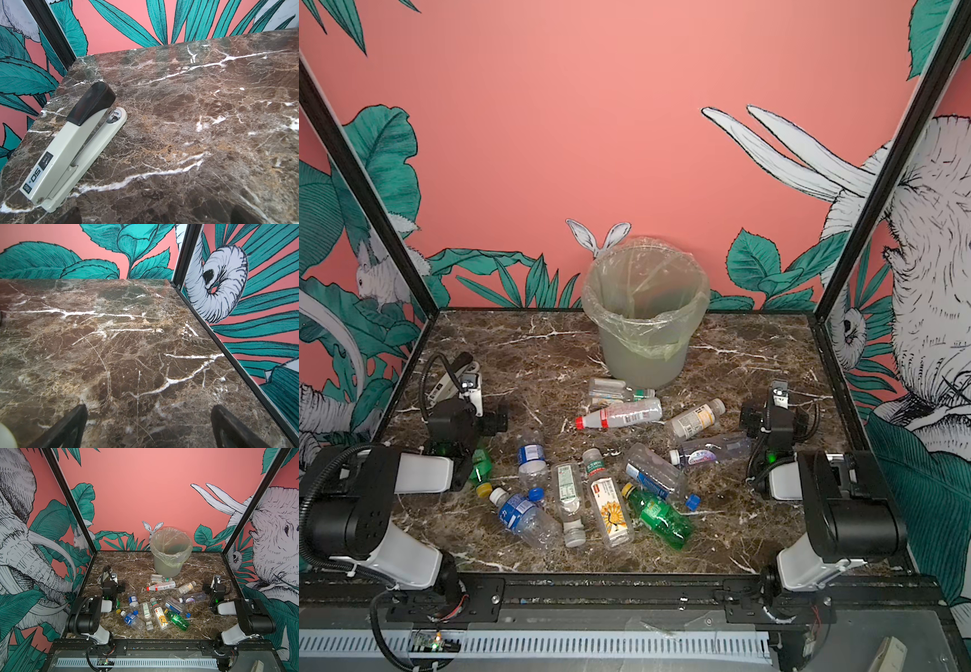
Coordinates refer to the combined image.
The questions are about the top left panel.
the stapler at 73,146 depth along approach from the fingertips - 0.087 metres
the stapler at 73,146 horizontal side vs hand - left
